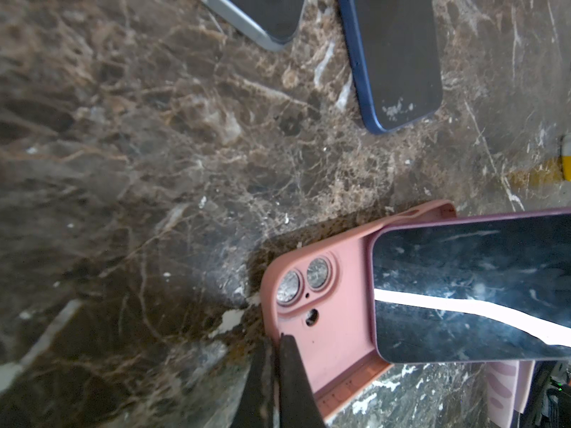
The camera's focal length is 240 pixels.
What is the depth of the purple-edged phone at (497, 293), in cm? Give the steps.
True size ≈ 7.0 cm
Opposite edges: (494, 215), (500, 359)
Size in the image = √((500 - 494)² + (359 - 215)²) = 144 px
Distance from the camera = focal length × true size / size in the image = 240 × 7.0 / 144 = 11.7 cm
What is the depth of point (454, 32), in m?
0.171
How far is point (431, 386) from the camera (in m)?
0.173
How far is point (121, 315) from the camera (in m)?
0.075
